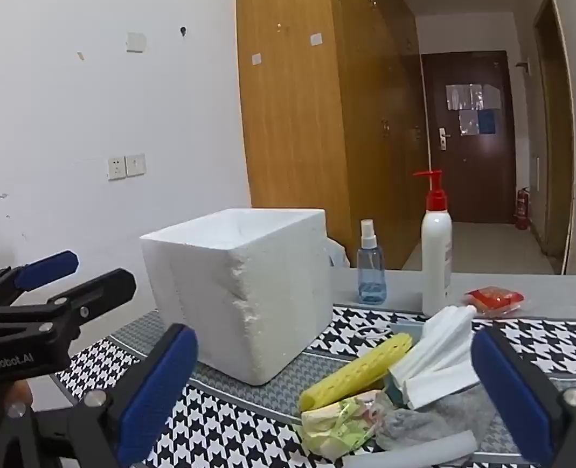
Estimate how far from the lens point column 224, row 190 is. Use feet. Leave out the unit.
5.5
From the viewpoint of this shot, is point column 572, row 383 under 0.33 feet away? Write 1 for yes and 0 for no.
0
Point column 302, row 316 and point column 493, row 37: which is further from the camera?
point column 493, row 37
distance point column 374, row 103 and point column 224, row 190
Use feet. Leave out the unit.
3.4
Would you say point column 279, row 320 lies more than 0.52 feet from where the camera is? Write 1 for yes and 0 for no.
1
